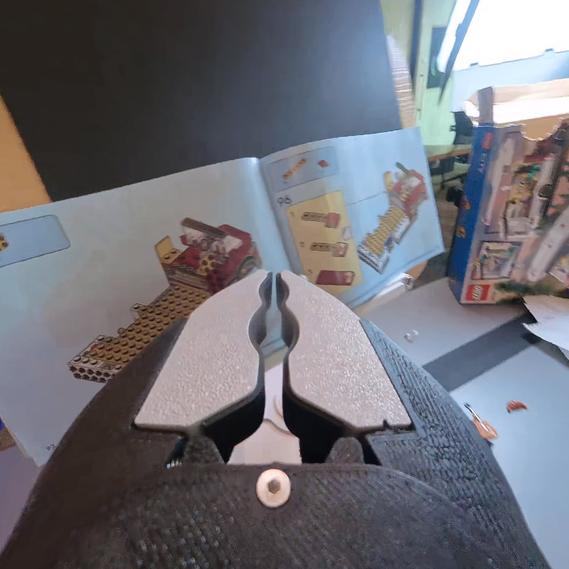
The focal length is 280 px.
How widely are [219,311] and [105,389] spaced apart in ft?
0.13

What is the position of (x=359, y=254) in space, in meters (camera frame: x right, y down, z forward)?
(0.060, -0.024, 0.231)

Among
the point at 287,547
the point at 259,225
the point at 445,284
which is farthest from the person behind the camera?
the point at 445,284

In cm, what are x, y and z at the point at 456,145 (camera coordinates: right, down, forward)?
(87.4, -70.9, 150.8)

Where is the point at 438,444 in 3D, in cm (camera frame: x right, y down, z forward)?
(3.3, 3.4, 6.1)

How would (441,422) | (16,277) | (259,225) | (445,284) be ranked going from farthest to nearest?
(445,284), (259,225), (16,277), (441,422)

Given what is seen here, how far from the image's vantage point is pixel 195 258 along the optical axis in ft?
0.57

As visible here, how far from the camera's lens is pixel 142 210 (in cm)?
16.0

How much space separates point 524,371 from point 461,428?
1.292 ft

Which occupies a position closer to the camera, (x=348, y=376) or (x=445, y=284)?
(x=348, y=376)

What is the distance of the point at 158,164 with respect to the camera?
170mm

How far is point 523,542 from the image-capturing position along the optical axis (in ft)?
0.15

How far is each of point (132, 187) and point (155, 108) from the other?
5.2 centimetres

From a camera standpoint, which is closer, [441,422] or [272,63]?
[441,422]

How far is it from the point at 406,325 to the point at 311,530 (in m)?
0.46

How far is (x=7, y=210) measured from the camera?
14.1 cm

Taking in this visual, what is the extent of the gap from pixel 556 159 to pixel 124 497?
20.49 inches

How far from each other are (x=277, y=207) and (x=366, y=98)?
5.26 inches

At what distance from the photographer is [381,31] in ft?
0.83

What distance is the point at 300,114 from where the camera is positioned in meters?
0.21

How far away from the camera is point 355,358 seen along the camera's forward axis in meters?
0.08

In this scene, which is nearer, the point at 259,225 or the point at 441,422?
the point at 441,422

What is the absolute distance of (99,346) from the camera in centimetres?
15.5
